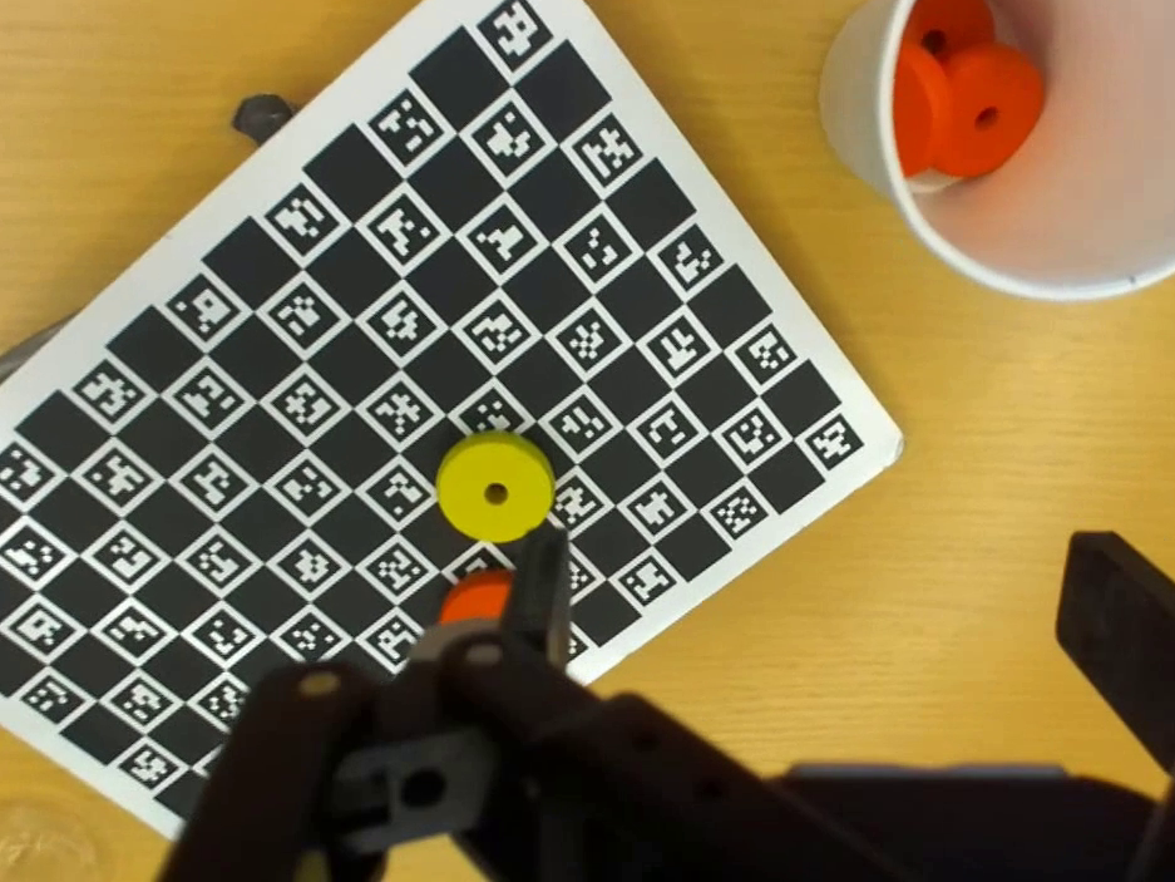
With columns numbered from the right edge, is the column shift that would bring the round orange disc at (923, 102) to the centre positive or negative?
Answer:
Positive.
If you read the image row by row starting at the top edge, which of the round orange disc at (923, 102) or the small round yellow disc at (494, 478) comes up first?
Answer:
The round orange disc.
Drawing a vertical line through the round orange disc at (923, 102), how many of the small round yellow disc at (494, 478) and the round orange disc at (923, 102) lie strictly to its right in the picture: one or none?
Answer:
None.
